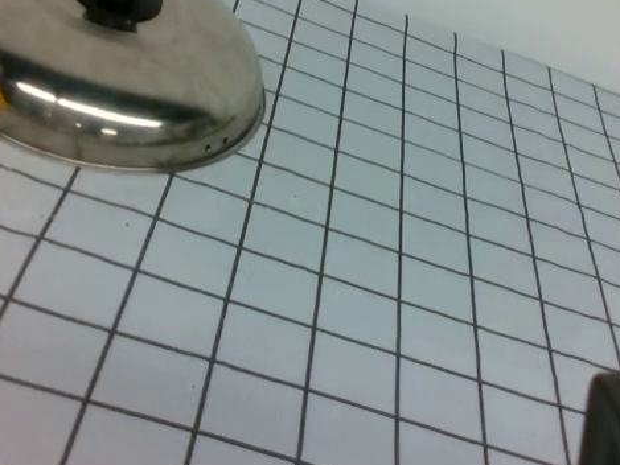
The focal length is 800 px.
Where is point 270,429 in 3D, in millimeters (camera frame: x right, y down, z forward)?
(-19, 97, 395)

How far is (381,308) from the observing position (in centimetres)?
47.9

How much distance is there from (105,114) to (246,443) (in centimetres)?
20.4

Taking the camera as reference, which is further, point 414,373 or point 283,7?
point 283,7

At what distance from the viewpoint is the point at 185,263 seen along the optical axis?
0.45 metres

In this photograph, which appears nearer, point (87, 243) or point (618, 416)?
point (618, 416)

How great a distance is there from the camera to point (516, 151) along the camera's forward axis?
0.66m

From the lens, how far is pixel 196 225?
46.8 cm

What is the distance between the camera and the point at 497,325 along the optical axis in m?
0.51

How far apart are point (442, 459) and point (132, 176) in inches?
9.29

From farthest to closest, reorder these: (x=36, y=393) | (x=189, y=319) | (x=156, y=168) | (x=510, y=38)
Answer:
(x=510, y=38) → (x=156, y=168) → (x=189, y=319) → (x=36, y=393)

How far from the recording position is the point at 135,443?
1.194 ft

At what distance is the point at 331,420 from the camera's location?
1.350 feet

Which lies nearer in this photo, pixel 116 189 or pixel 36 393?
pixel 36 393

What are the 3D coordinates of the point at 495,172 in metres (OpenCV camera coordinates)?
(0.145, -0.047, 0.626)

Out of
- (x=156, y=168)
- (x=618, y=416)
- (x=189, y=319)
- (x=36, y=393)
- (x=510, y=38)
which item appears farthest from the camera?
(x=510, y=38)

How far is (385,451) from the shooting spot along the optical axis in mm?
412

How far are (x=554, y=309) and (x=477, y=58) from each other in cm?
29.8

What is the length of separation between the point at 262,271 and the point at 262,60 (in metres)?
0.21

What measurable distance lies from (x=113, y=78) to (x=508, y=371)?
29.1cm

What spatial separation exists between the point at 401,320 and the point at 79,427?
0.20m

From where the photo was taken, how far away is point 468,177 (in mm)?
608

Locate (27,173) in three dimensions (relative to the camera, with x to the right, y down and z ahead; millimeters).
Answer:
(-155, -32, 446)
